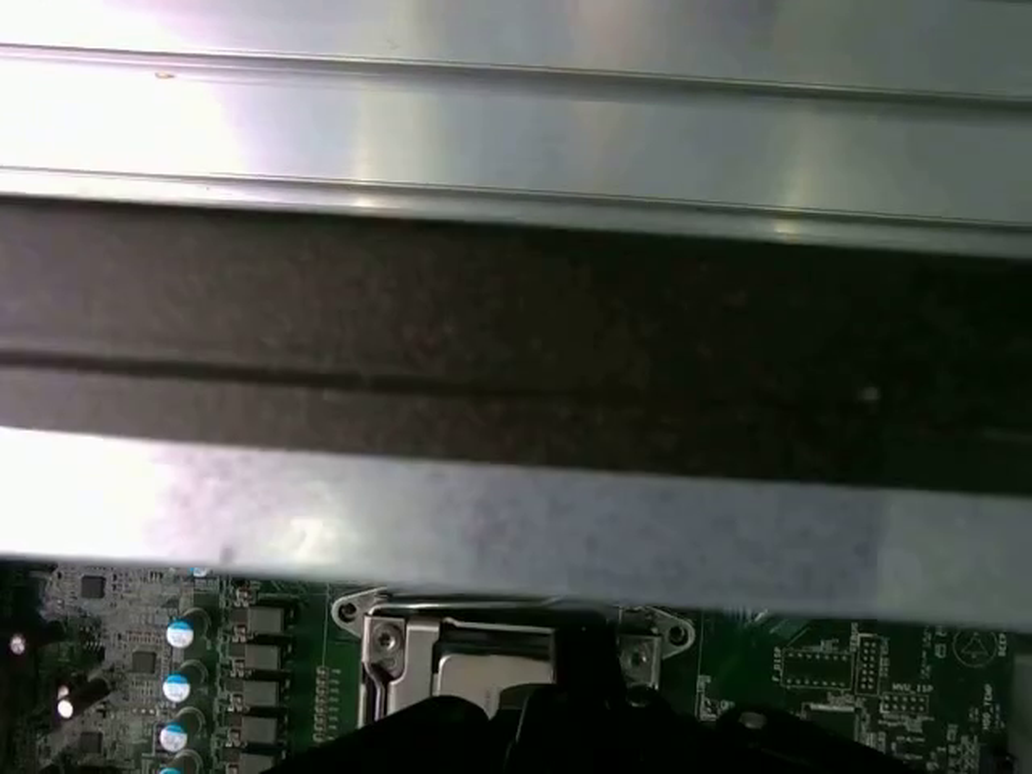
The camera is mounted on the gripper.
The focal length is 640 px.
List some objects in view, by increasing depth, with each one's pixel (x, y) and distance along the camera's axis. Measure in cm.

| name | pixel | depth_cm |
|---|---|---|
| green motherboard | [281, 678] | 17.9 |
| silver metal rail | [852, 121] | 19.7 |

